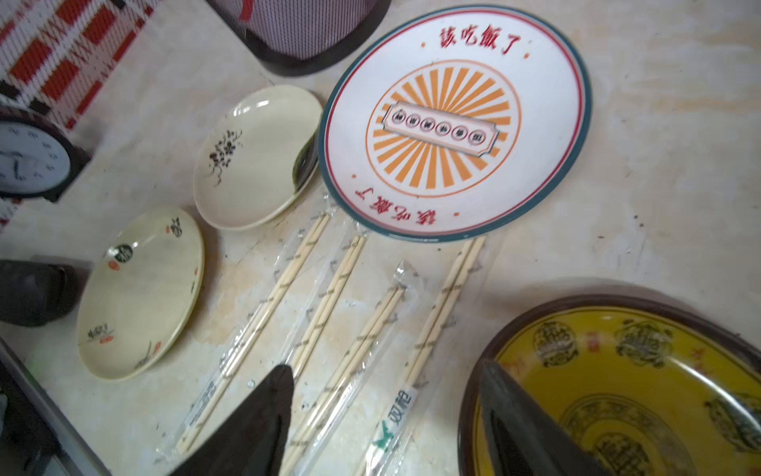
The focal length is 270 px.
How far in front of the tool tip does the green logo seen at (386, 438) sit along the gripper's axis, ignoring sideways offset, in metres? 0.034
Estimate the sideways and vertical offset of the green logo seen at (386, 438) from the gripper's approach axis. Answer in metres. right: 0.001, down: 0.094
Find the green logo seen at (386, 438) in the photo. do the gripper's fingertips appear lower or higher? higher
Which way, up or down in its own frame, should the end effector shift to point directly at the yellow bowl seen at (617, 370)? down
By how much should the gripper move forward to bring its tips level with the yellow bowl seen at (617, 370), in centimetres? 3.5
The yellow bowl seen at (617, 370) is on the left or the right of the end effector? right
